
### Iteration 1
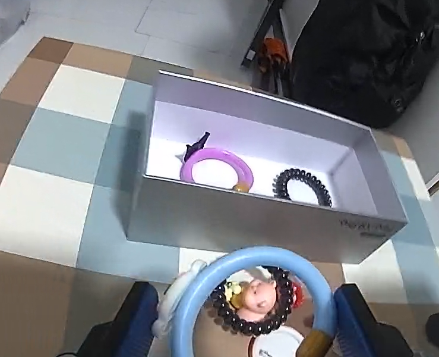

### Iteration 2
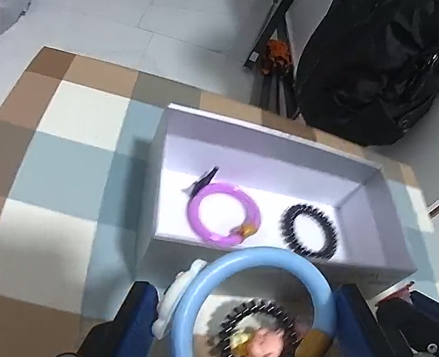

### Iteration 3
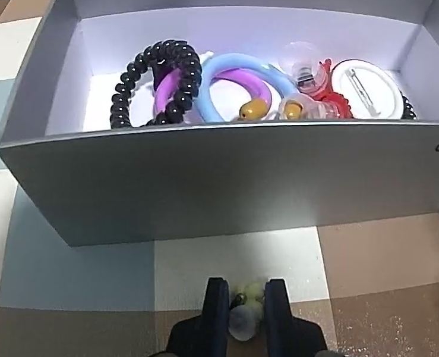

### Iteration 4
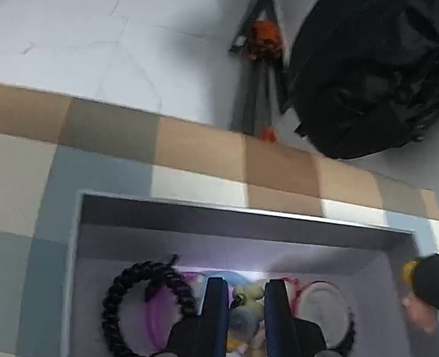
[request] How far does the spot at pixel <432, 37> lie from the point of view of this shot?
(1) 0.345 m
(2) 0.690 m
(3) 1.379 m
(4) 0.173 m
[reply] (1) 0.345 m
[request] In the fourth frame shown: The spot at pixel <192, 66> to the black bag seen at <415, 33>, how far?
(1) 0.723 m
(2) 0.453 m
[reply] (1) 0.723 m
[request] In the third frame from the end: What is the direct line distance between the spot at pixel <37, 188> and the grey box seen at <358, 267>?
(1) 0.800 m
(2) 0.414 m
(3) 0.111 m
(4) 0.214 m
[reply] (4) 0.214 m
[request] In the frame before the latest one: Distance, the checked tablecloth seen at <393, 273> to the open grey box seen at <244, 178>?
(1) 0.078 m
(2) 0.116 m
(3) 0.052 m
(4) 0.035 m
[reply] (1) 0.078 m
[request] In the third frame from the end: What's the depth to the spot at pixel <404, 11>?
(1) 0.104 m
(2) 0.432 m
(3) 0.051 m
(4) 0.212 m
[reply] (2) 0.432 m
